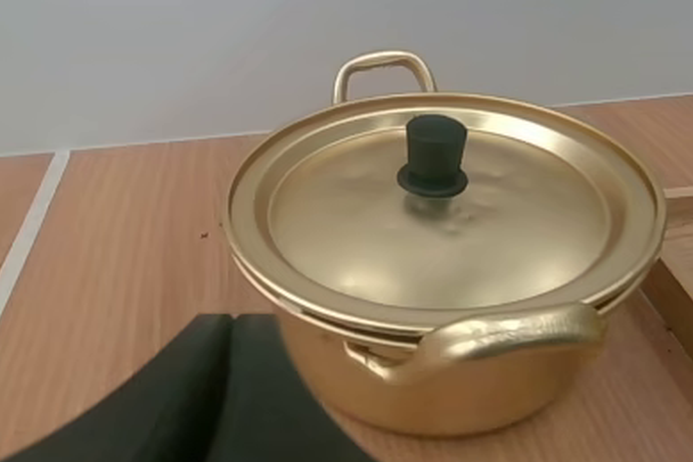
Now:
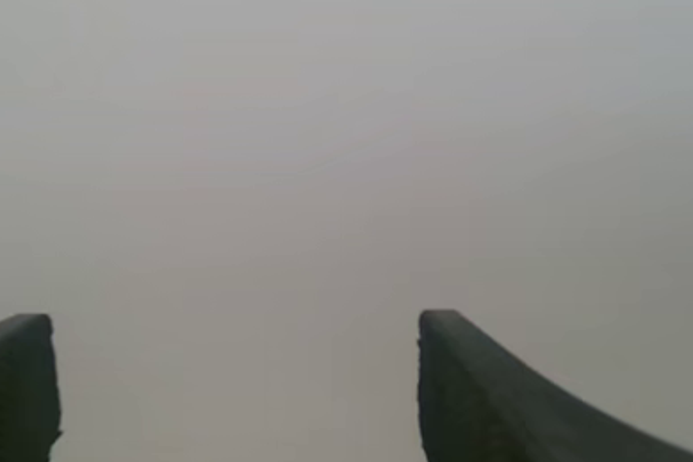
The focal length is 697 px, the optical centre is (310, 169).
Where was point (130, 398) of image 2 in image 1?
out of view
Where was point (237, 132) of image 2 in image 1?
out of view
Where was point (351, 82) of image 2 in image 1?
out of view
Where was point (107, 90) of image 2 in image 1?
out of view
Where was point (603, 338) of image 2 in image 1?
out of view
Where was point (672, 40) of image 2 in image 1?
out of view
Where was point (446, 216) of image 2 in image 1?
out of view
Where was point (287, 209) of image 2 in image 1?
out of view
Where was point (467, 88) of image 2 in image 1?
out of view
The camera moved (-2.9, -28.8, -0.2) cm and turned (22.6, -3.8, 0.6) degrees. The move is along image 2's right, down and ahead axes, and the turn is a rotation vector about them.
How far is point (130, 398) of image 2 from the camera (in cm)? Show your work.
Match in image 1: out of view, so can't triangulate
Depth by eye ~ 39.3 cm
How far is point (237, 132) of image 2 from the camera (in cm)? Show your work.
Match in image 1: out of view, so can't triangulate
Depth by eye ~ 36.1 cm
